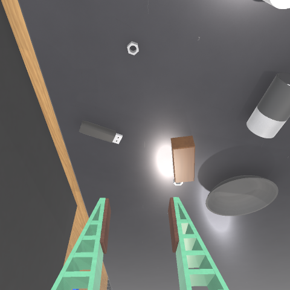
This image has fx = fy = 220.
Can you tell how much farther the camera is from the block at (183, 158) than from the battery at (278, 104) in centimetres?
6.4
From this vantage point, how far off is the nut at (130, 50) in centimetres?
20.2
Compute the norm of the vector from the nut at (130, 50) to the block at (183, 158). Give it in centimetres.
14.3
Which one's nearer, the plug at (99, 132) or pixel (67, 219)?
plug at (99, 132)
